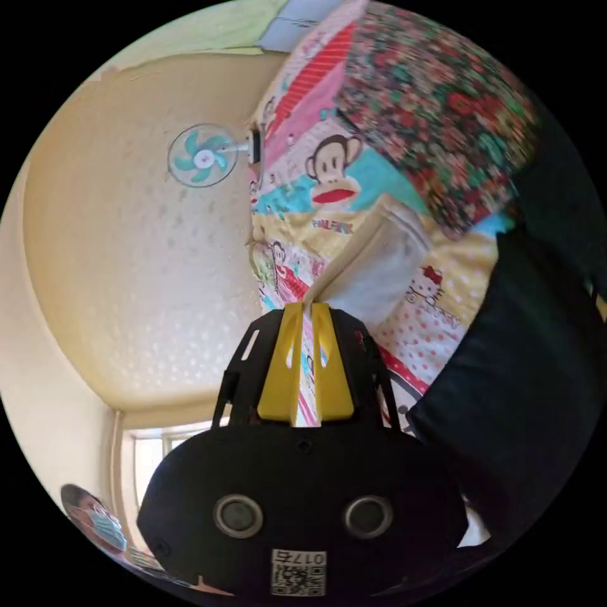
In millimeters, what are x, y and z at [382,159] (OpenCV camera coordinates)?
(119, -220, 188)

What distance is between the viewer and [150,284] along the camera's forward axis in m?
1.075

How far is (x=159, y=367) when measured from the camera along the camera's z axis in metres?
1.469

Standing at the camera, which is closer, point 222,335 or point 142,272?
point 142,272

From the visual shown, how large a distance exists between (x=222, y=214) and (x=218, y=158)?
0.420 m

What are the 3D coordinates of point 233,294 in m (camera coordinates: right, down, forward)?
(-0.557, -0.124, 1.406)

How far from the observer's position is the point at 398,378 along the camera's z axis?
0.901ft

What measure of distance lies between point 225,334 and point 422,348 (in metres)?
1.627

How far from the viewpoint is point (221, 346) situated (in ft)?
5.375

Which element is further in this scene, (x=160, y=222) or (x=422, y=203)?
(x=160, y=222)

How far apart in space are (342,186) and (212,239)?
1111mm

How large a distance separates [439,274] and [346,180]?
240 millimetres

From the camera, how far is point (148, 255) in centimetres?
96.4

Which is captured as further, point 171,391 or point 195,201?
point 171,391

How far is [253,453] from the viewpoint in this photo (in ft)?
0.138

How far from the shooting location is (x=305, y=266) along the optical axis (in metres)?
0.544

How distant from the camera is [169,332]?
1336 millimetres
